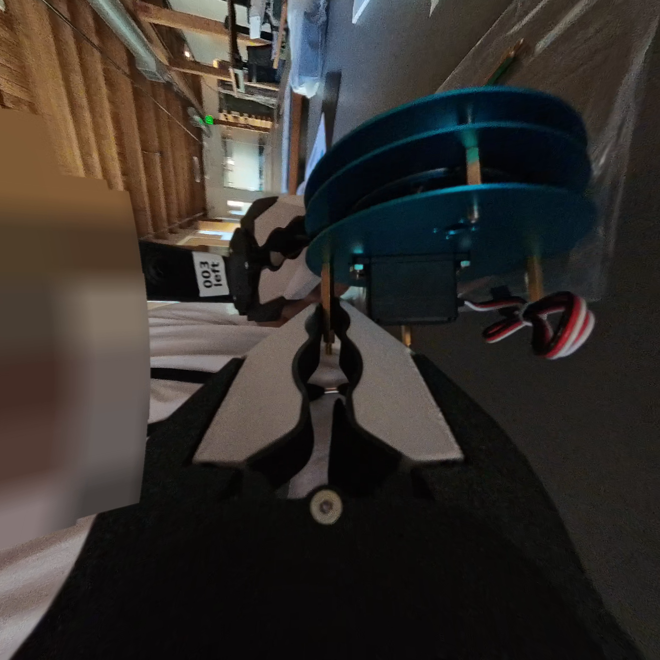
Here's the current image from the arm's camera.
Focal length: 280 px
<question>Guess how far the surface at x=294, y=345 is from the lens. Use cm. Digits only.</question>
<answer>9.9</answer>
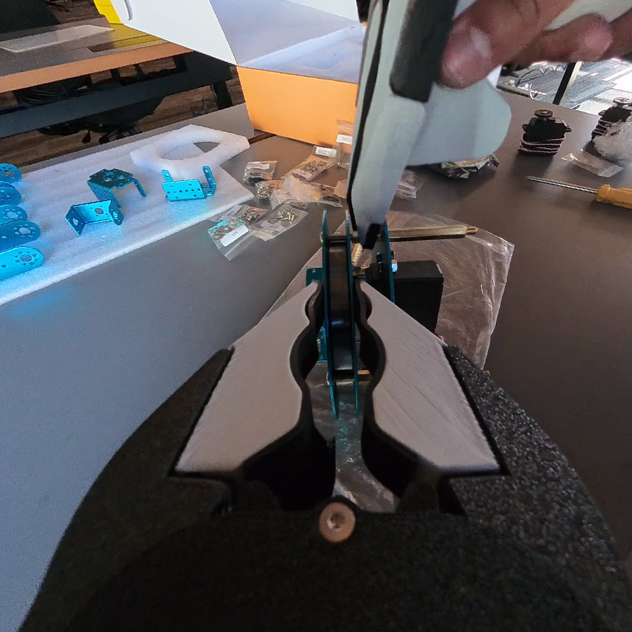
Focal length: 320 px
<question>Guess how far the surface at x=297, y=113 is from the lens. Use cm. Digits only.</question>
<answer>46.2</answer>
